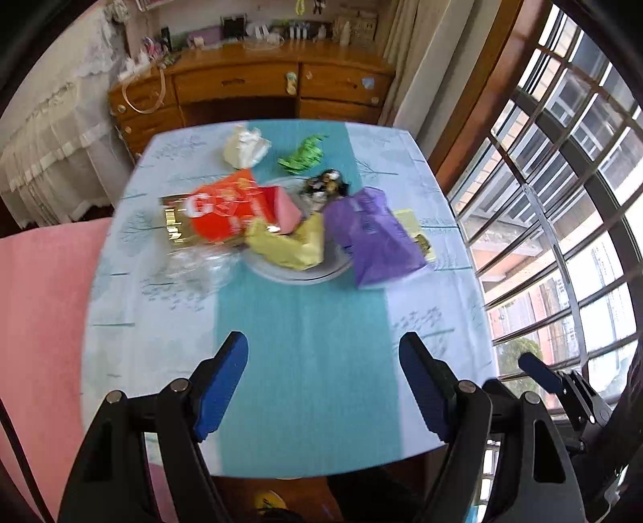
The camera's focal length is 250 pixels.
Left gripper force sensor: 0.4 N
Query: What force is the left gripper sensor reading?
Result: The left gripper force sensor reads 0.4 N.
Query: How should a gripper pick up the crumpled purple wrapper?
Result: Pinch it gently by a raised fold and lift slowly so that it doesn't tear or slip.
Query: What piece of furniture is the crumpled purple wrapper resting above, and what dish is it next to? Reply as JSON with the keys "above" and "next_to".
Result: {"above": "table", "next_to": "plate"}
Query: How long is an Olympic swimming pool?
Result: 50 metres
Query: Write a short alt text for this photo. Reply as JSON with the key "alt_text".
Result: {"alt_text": "Robot grippers in front of a table holding a plate and colourful crumpled wrappers, beside a barred window"}
